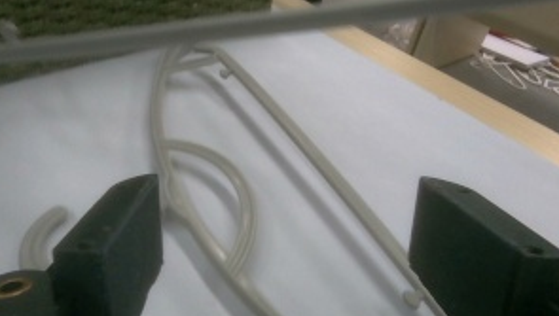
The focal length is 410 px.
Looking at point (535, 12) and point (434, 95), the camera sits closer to point (434, 95).
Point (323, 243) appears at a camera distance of 0.256m.
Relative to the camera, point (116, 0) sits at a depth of 0.360m.
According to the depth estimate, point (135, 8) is 0.376m from the camera.
